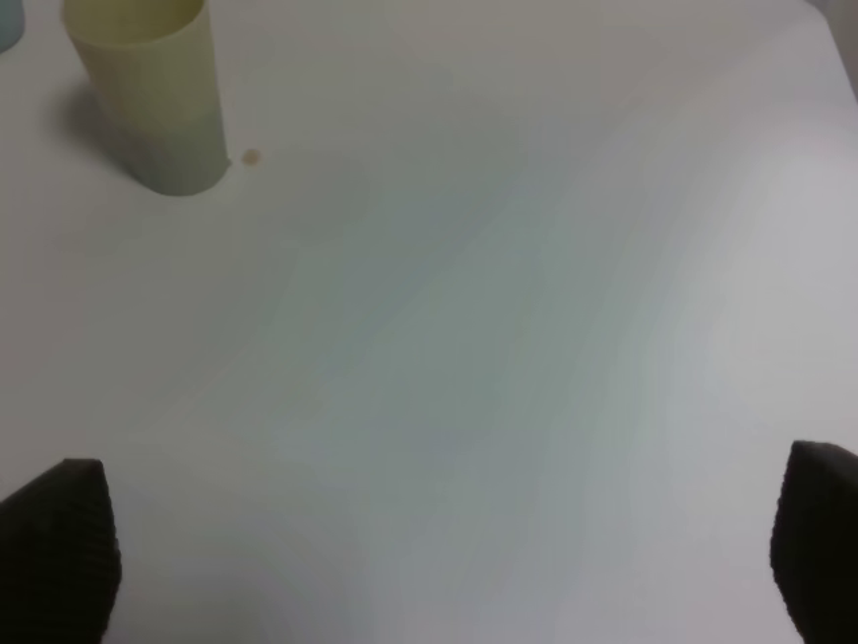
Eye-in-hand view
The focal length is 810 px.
* **the tall pale yellow-green cup located at <144, 50> distance from fingertips:** 330 mm
